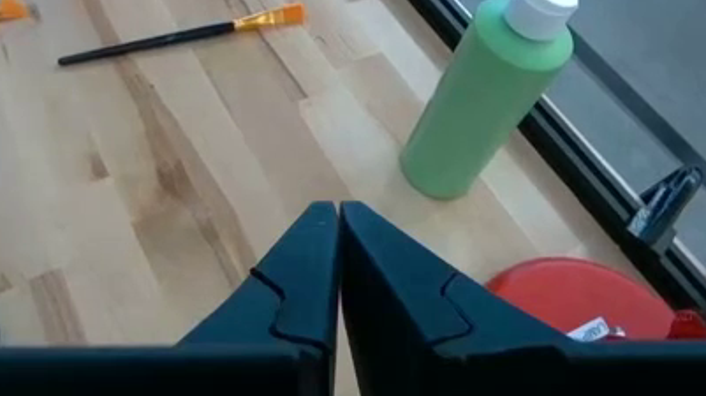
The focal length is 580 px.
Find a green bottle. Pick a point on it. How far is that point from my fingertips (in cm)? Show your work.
Where the fingertips would meet: pixel (350, 231), depth ~ 10.9 cm
Green bottle: pixel (514, 46), depth ~ 26.7 cm
Ahead = object depth - fingertip depth = 26.7 - 10.9 = 15.8 cm
Right of the fingertips ~ 9.2 cm
Down from the fingertips ~ -5.9 cm
Total distance = sqrt(ahead**2 + right**2 + down**2) = sqrt(15.8**2 + 9.2**2 + (-5.9)**2) = 19.2 cm
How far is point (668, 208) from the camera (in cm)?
35.1
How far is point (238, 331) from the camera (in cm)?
6.1
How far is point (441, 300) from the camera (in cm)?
6.9
